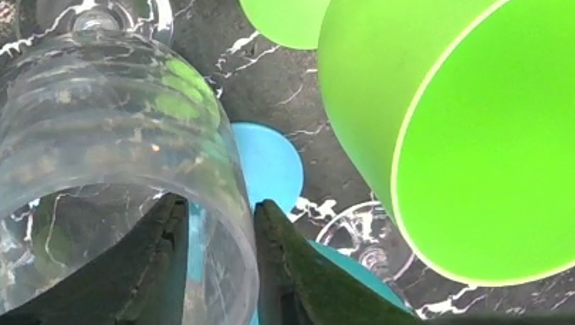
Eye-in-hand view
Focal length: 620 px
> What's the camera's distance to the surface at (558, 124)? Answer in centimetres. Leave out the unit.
18.5
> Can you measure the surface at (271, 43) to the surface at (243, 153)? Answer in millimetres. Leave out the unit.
59
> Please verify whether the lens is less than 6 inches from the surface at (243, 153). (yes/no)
no
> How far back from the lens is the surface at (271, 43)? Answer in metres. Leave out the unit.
0.292
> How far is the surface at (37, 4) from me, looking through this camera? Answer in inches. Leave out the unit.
9.8
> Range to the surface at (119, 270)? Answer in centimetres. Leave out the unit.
9.4
